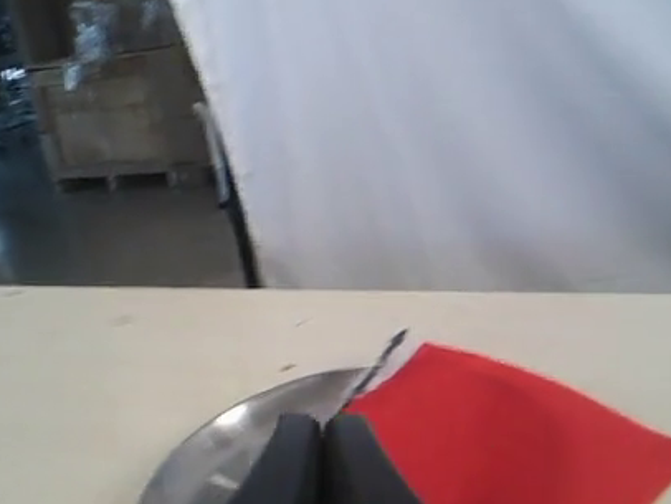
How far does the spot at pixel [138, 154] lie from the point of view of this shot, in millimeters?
Roughly 4269 mm

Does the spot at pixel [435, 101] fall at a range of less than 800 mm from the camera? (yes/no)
No

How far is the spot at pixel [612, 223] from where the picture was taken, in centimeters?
Roughly 112.0 cm

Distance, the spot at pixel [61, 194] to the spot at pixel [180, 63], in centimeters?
Roughly 127.3 cm

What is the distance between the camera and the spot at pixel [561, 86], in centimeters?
Roughly 108.8 cm

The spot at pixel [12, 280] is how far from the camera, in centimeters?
Roughly 334.1 cm

